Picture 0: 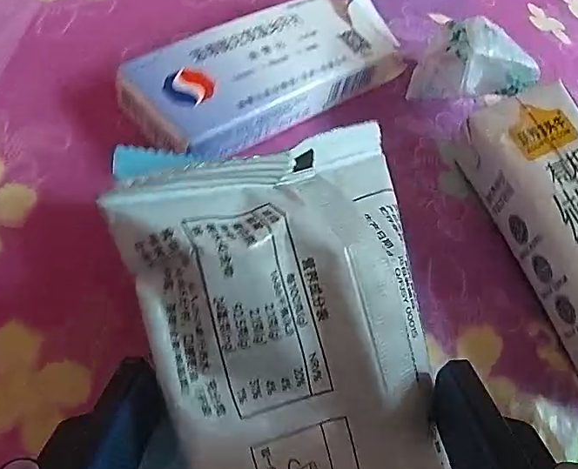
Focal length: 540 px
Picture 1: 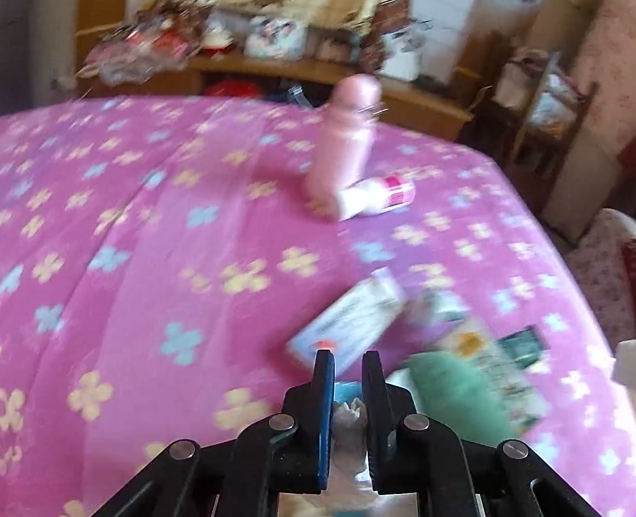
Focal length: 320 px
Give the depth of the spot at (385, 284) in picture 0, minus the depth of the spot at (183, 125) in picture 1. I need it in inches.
-16.5 inches
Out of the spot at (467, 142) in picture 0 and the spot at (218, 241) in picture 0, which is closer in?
the spot at (218, 241) in picture 0
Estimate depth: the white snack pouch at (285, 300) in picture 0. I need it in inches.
4.2 inches
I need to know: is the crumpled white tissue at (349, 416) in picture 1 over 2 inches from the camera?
yep
